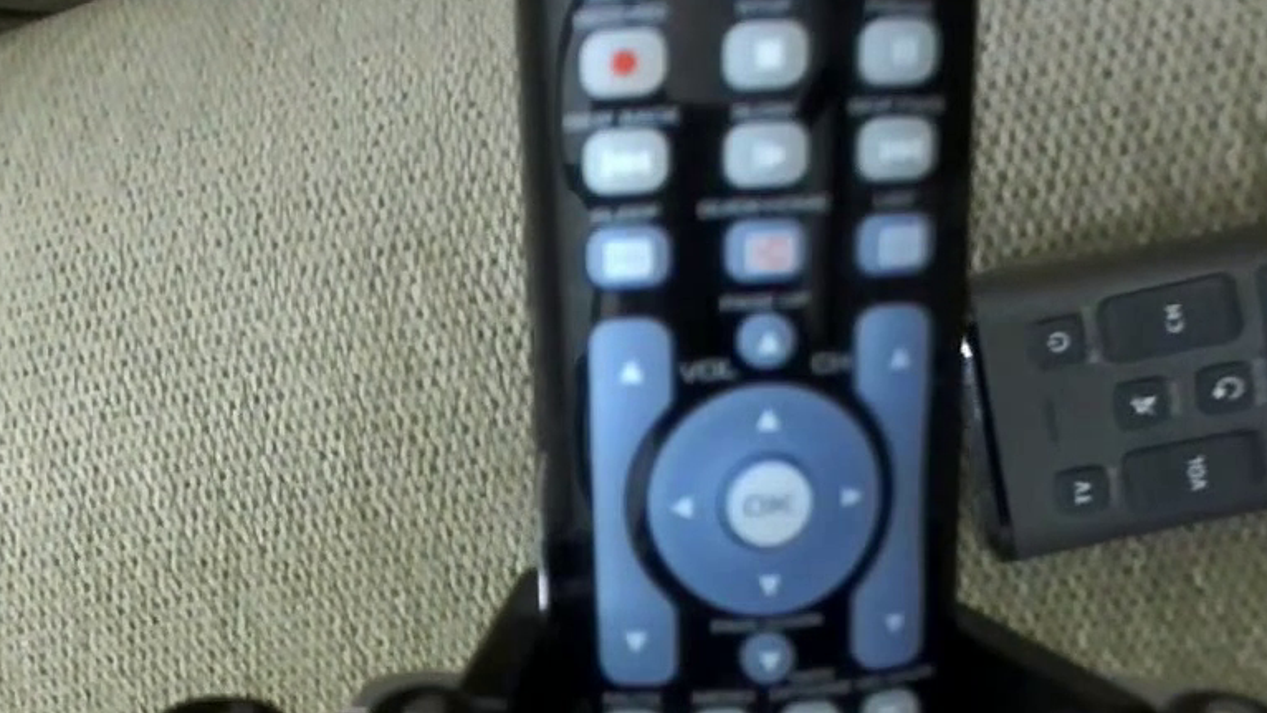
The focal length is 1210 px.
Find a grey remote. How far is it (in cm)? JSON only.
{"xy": [1221, 371], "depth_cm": 19.8}
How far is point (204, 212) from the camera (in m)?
0.270
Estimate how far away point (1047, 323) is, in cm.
20.4
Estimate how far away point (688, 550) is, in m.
0.146
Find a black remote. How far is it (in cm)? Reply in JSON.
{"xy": [768, 503], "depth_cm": 14.4}
